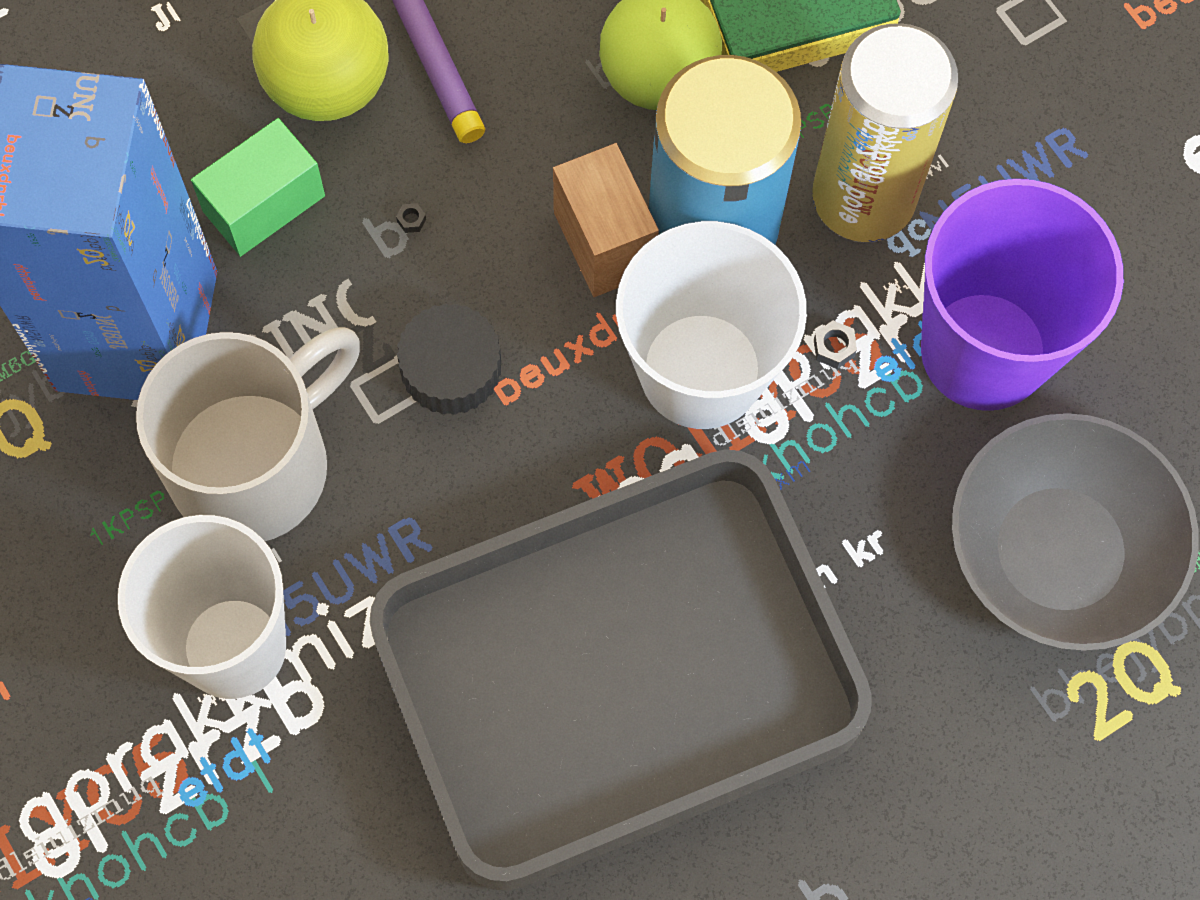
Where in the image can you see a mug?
(242, 426)

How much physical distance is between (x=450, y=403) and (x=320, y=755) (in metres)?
0.179

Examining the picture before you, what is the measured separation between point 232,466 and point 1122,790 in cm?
44.9

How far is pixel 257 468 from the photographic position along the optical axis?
1.065 m

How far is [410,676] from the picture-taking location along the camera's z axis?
3.393ft

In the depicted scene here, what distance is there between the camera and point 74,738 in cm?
102.6

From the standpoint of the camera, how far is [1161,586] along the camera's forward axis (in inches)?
40.67

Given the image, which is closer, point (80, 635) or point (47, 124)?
point (47, 124)

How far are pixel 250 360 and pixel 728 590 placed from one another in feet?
0.821

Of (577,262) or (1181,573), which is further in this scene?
(577,262)

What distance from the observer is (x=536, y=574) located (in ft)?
3.447

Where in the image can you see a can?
[724,146]

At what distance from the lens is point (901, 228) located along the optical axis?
1106mm

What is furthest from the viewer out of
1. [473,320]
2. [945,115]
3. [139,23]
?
[139,23]

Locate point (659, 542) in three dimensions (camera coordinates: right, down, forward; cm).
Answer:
(2.9, 4.4, 105.7)

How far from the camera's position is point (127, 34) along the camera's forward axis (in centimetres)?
114.4

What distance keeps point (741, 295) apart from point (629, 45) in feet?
0.452

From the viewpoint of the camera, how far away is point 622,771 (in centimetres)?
102.1

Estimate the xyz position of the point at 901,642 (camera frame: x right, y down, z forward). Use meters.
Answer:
(0.143, 0.091, 1.045)
